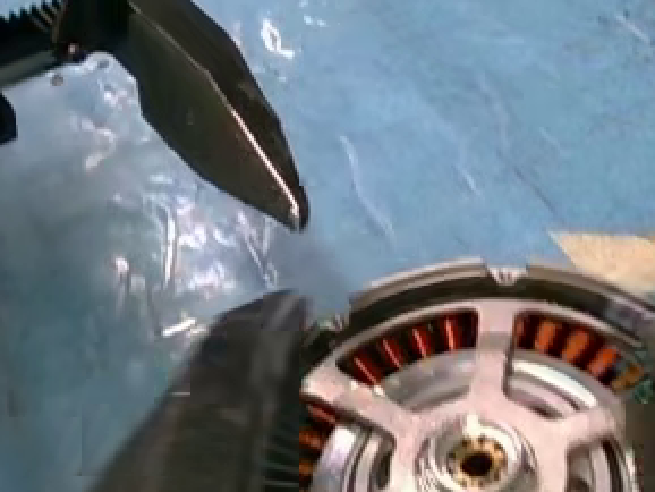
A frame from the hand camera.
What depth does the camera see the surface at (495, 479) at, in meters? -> I'd say 0.147 m.
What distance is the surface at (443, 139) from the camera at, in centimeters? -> That's 26.2 cm.
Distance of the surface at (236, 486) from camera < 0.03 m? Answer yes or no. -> no
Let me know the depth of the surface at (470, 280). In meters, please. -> Close to 0.179 m.
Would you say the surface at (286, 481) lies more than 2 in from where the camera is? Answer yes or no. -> yes
